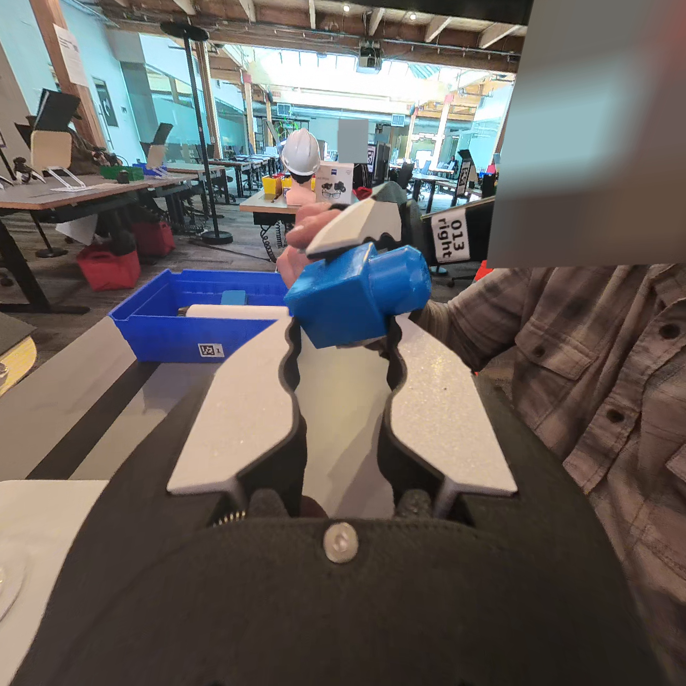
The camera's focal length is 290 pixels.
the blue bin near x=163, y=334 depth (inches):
18.8
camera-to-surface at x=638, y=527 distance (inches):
9.4
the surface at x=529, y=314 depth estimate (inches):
15.3
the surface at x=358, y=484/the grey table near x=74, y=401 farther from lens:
grey table near x=74, y=401
